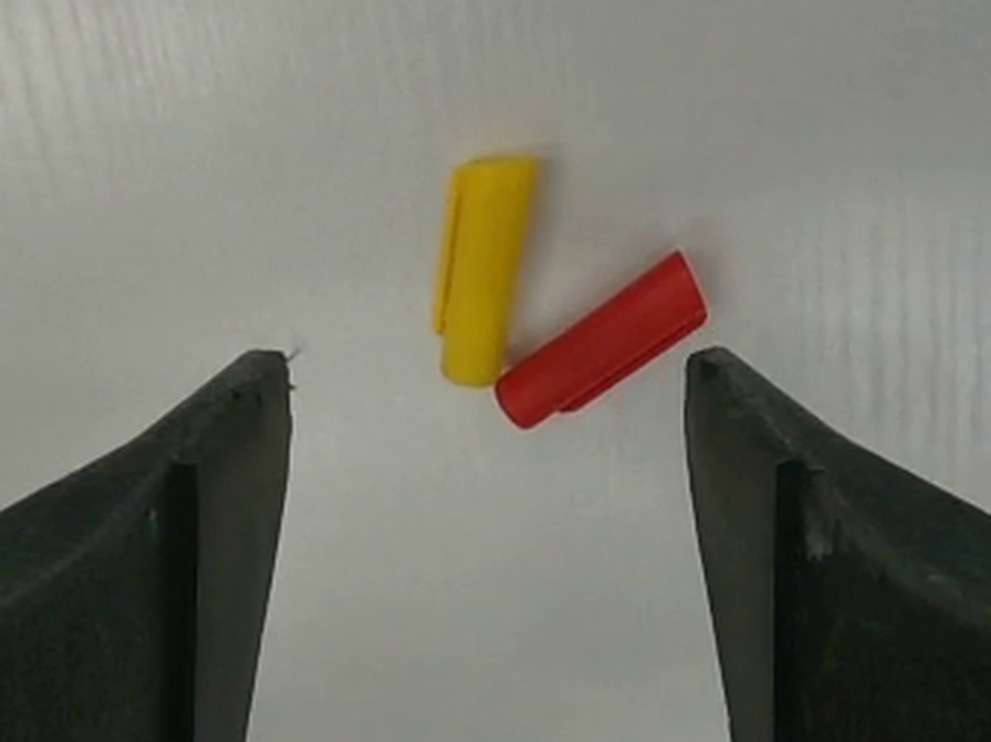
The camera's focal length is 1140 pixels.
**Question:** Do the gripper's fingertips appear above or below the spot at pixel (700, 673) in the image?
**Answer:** In the image, the gripper's fingertips are above the spot at pixel (700, 673).

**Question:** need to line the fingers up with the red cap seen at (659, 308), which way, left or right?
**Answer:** That's right.

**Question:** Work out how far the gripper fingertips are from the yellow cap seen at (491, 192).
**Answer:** Around 2.0 inches, I'd say.

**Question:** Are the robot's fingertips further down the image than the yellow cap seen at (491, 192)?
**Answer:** Yes.

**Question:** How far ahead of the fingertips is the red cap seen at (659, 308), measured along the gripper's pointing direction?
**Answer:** Approximately 1.3 inches.

